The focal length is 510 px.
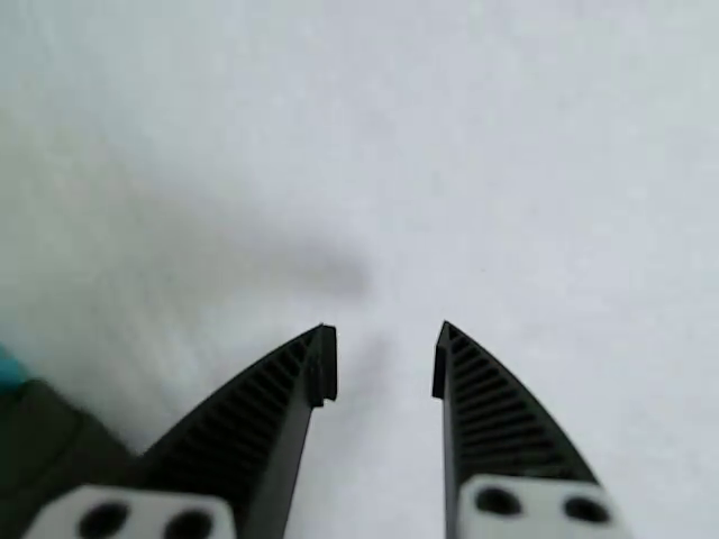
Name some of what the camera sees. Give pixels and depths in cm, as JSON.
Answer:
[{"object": "white table", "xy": [506, 146], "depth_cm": 12.4}]

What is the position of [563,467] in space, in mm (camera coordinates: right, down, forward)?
(34, 32, 81)

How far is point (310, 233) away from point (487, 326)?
2.22 inches

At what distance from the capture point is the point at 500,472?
8.1 cm

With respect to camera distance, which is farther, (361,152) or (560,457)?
(361,152)

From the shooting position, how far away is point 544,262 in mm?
136

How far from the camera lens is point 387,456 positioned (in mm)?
164

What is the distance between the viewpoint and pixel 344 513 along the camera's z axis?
17.4cm

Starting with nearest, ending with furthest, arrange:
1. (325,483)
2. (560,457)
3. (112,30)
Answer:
(560,457)
(112,30)
(325,483)

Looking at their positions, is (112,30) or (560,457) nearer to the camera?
(560,457)

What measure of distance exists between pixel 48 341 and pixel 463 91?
0.130 m

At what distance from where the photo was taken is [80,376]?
0.494 ft

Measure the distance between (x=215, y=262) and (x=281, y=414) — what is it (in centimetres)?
5.3

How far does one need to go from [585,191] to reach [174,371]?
0.123m

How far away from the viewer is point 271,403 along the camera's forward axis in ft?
0.328

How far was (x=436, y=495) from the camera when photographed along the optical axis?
0.171m

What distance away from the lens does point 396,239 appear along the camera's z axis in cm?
13.4

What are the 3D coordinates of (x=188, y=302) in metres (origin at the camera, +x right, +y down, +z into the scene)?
(-0.044, 0.011, 0.141)
